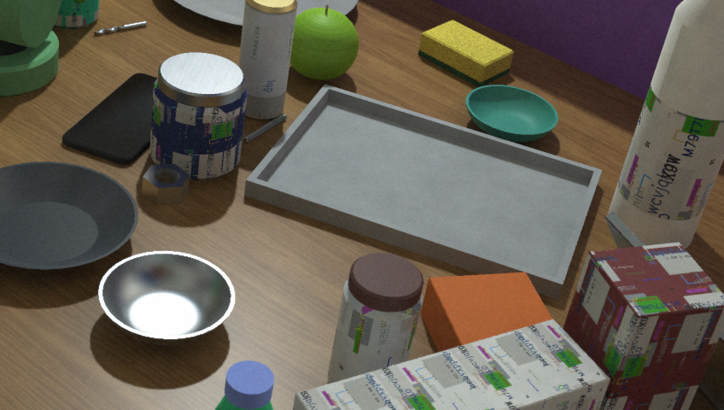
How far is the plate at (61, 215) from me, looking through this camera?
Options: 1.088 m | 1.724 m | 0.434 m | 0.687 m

1.088 m

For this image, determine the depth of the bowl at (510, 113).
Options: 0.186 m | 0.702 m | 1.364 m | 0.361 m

1.364 m

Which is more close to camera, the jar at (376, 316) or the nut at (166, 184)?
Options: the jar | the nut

the jar

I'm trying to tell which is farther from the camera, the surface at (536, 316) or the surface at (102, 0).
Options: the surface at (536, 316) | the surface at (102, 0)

the surface at (102, 0)

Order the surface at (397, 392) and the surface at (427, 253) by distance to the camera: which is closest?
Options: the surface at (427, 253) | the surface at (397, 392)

the surface at (397, 392)

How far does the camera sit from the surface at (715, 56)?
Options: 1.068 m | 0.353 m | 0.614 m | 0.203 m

1.068 m

